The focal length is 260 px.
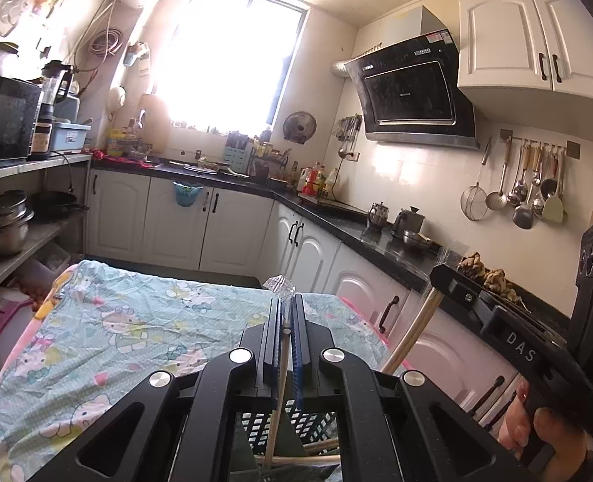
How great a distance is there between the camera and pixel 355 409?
0.056m

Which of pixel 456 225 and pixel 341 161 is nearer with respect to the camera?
pixel 456 225

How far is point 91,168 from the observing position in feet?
3.727

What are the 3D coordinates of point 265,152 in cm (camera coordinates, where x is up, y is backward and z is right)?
(72.8, -202.1, -24.7)

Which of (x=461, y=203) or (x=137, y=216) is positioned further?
(x=137, y=216)

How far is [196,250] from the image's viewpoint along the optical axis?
5.265ft

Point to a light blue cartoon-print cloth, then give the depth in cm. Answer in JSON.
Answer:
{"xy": [116, 326], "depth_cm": 36.0}

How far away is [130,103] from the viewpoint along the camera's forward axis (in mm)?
1499

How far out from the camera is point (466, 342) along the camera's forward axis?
0.463 m

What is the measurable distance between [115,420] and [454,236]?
1.308 m

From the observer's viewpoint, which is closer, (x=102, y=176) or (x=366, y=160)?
(x=102, y=176)

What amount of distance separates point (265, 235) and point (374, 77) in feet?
4.194

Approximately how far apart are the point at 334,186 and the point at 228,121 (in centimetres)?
104.8

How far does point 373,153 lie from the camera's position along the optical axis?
5.575ft

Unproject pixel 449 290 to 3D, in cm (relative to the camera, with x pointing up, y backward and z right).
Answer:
(-3.4, -15.7, 10.9)

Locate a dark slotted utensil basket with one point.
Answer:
(282,432)

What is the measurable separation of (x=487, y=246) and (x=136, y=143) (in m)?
2.230

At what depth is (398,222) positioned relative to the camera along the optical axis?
118.0cm

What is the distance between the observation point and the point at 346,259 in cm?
94.6
